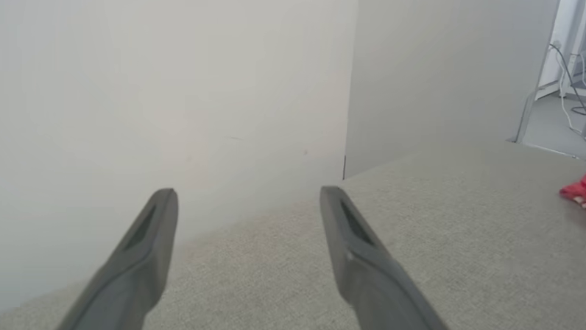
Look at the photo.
I'd like to know how much farther the surface at <341, 49> is than the white wall at <64, 67> from where the camera is. A rough figure will do.
10in
How far apart, point to point, are the surface at <556, 224> and the surface at <291, 114>? A rough figure will do.
15in
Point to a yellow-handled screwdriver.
yellow-handled screwdriver not visible
